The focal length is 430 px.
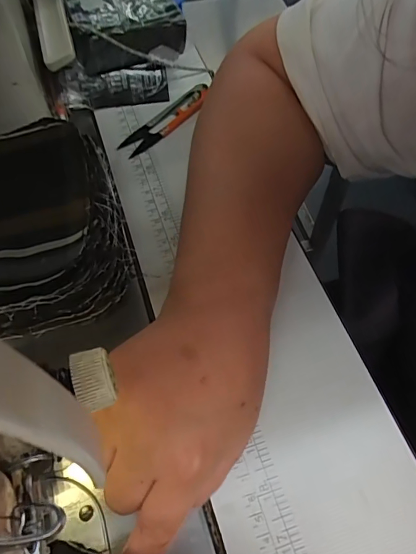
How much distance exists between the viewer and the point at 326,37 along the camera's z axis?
27.3 centimetres

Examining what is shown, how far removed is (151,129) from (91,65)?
6.8cm

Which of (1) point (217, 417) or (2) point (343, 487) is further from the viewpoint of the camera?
(2) point (343, 487)

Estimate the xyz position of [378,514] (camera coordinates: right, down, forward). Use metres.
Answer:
(0.092, 0.128, 0.233)

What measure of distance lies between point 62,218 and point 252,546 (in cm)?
21.0

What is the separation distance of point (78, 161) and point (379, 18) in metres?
0.197

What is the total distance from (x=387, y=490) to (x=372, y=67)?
0.800 ft

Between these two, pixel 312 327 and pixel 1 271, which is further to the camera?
pixel 312 327

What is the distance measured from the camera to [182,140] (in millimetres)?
369

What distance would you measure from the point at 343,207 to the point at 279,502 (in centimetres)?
36.4

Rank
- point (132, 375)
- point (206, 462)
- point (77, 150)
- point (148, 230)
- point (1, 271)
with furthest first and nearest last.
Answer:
point (148, 230) → point (77, 150) → point (1, 271) → point (132, 375) → point (206, 462)

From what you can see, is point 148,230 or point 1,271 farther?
point 148,230

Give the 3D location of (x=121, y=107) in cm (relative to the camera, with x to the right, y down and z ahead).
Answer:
(-7.7, -15.1, 38.3)

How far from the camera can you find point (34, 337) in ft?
0.922

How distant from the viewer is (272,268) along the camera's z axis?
26.0 centimetres

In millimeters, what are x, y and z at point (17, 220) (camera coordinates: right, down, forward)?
(-115, -34, 260)

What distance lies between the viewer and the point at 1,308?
23.2 centimetres

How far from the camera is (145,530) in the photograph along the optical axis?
0.199 meters

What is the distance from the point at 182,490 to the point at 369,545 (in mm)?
112

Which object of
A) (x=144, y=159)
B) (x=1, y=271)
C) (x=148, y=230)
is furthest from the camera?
(x=144, y=159)

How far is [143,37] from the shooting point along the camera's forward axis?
0.356 meters

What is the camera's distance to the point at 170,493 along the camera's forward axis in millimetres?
192

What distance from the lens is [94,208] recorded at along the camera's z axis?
254 mm
